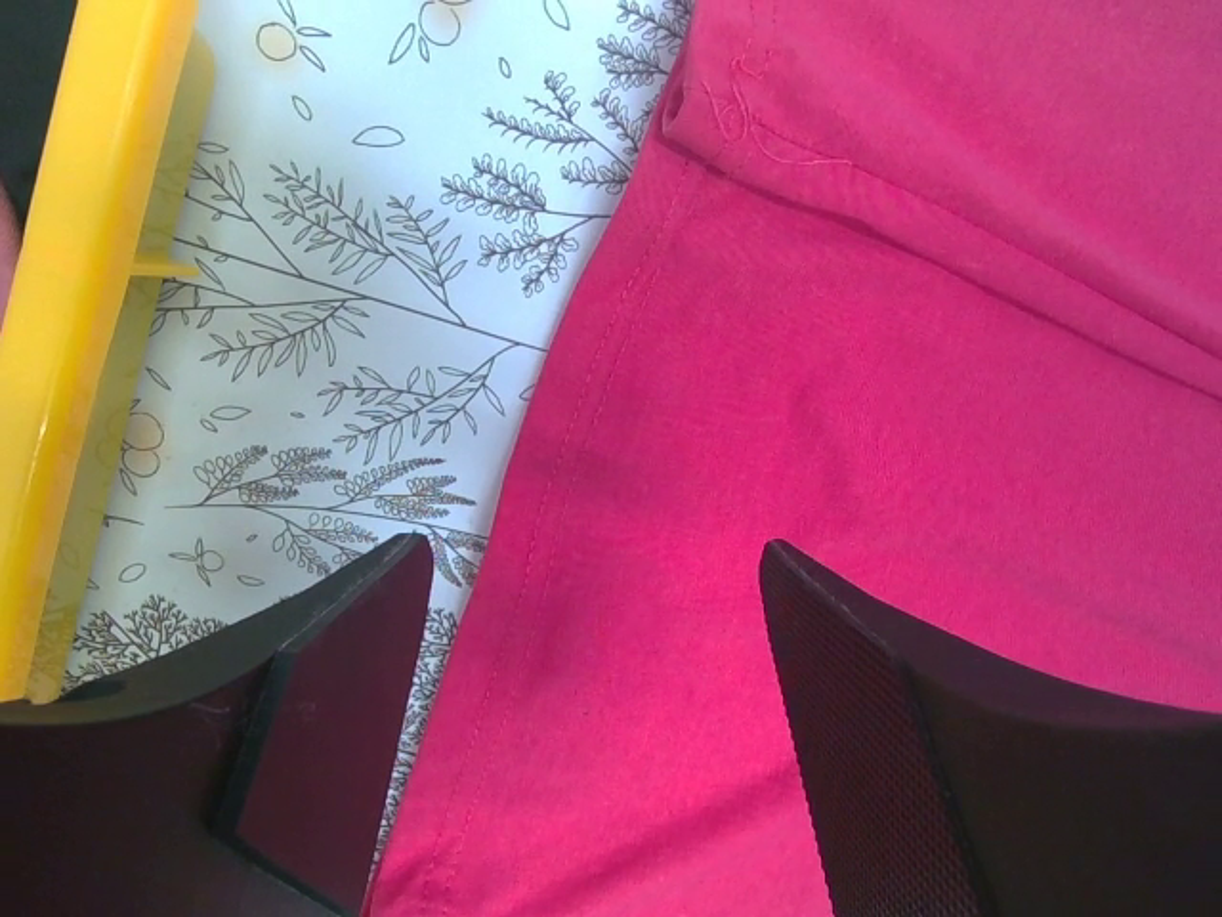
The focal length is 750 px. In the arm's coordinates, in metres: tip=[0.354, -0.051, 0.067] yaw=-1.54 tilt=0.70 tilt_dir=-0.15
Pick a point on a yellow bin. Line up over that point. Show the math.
Yellow bin: pixel (134, 94)
Where the gripper would land: (564, 499)
Error right in the image ≈ -0.073 m
Error up in the image ≈ 0.080 m
Image right, in the arm's axes = (cos(yaw), sin(yaw)) = (cos(-1.54), sin(-1.54)) = (0.031, -1.000)
Image up, in the arm's axes = (-sin(yaw), cos(yaw)) = (1.000, 0.031)
Move = error right · image right + error up · image up = -0.073 · (0.031, -1.000) + 0.080 · (1.000, 0.031) = (0.078, 0.075) m
New position = tip + move = (0.354, -0.051) + (0.078, 0.075) = (0.432, 0.024) m
Distance to move = √(0.078² + 0.075²) = 0.108 m
Lined up already (within 0.02 m)? 0.108 ≥ 0.02, so no
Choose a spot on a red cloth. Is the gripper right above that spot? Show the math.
Red cloth: pixel (892, 323)
Where the gripper would land: (564, 499)
Error right in the image ≈ 0.085 m
Error up in the image ≈ 0.045 m
Image right, in the arm's axes = (cos(yaw), sin(yaw)) = (cos(-1.54), sin(-1.54)) = (0.031, -1.000)
Image up, in the arm's axes = (-sin(yaw), cos(yaw)) = (1.000, 0.031)
Move = error right · image right + error up · image up = 0.085 · (0.031, -1.000) + 0.045 · (1.000, 0.031) = (0.048, -0.084) m
New position = tip + move = (0.354, -0.051) + (0.048, -0.084) = (0.402, -0.135) m
Distance to move = √(0.048² + (-0.084)²) = 0.097 m
Lined up (within 0.02 m)? 0.097 ≥ 0.02, so no
